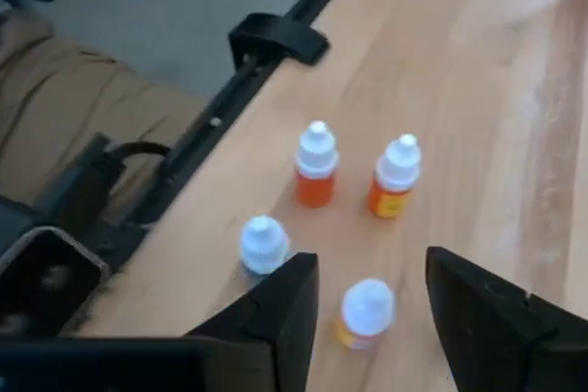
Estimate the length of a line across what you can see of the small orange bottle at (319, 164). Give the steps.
True size ~ 1.8 cm
Edges: (294, 160), (336, 167)
Size in pixels = sqrt((336 - 294)**2 + (167 - 160)**2) = 43 px
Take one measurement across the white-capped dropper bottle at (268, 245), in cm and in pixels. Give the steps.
True size ~ 1.8 cm
Edges: (240, 245), (289, 245)
Size in pixels = 289 - 240 = 49 px
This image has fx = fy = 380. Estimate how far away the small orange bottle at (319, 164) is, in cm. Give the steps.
Distance = focal length * true size / size in pixels = 380 * 1.8 / 43 = 15.9 cm
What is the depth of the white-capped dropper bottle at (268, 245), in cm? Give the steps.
Distance = focal length * true size / size in pixels = 380 * 1.8 / 49 = 14.0 cm
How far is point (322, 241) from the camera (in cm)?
17.7
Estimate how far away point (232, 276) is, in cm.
16.6
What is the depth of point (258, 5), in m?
1.588
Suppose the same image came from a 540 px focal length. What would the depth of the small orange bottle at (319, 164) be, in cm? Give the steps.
Distance = focal length * true size / size in pixels = 540 * 1.8 / 43 = 22.6 cm
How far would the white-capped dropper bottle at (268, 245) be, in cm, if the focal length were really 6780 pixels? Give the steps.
Distance = focal length * true size / size in pixels = 6780 * 1.8 / 49 = 249.1 cm
